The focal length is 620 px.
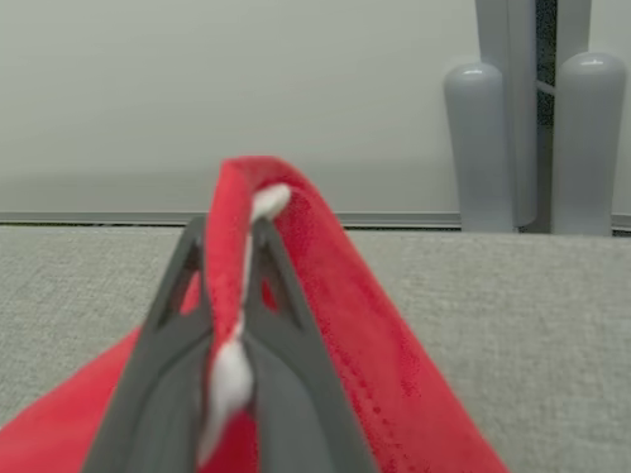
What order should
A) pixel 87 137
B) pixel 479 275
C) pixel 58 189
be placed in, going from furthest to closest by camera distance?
pixel 58 189, pixel 87 137, pixel 479 275

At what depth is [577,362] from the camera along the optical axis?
18.6 cm

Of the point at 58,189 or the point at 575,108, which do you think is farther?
the point at 58,189

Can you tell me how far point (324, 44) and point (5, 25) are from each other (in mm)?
279

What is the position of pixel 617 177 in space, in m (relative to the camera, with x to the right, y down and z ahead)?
(0.226, -0.045, 0.496)

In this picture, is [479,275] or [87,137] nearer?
[479,275]

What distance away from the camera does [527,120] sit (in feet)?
1.563

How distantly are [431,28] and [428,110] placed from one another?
0.070 metres

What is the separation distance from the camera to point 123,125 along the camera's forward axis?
56.4 cm

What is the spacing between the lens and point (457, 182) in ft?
1.644

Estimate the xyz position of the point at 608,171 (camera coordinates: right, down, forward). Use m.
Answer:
(0.214, -0.049, 0.484)

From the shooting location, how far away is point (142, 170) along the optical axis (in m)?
0.612

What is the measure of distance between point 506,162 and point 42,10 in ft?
1.268

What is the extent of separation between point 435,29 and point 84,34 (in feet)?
0.917

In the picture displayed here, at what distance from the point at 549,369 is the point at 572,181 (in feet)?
1.103

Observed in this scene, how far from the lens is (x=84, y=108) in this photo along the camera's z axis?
1.825ft

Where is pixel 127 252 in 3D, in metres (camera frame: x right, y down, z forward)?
(-0.081, 0.007, 0.262)

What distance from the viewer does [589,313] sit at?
197mm

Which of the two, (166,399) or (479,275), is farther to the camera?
(479,275)

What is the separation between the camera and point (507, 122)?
474 mm

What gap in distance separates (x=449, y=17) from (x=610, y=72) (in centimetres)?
11.1

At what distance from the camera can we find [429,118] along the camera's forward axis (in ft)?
1.578

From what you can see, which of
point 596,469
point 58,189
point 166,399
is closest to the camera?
point 166,399
